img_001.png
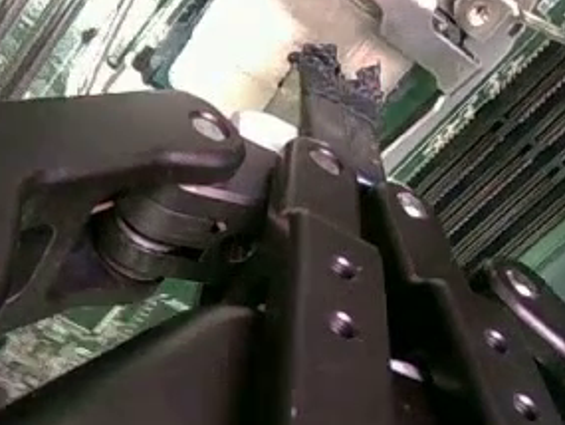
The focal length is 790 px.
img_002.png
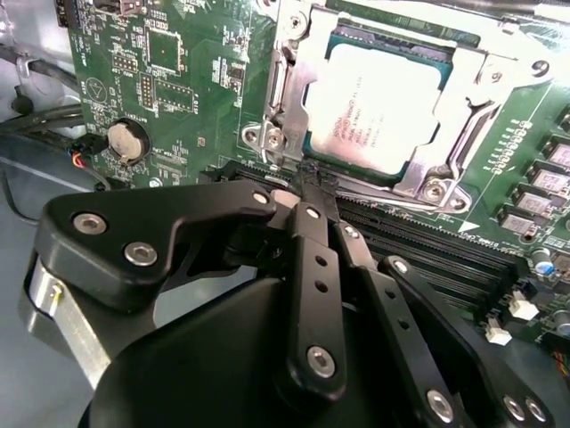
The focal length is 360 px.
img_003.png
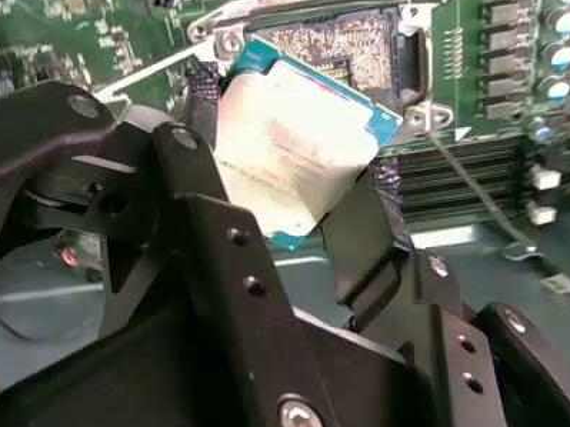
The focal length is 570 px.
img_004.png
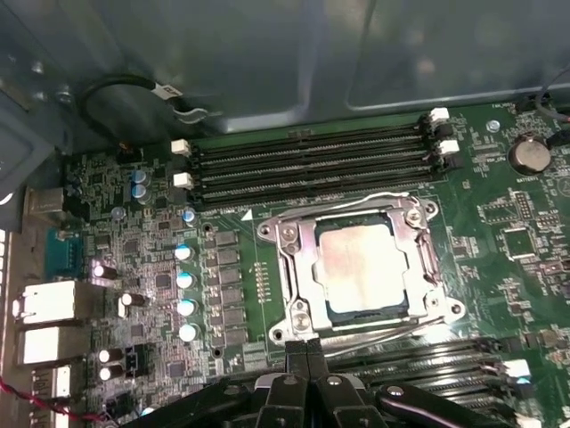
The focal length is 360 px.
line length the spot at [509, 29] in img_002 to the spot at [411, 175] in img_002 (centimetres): 5.6
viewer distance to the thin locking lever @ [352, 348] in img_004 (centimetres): 17.9
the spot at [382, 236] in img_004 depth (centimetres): 18.8
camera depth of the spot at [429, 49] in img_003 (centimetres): 22.2
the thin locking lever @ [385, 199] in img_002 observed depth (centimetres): 15.3
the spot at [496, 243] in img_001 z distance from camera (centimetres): 20.7
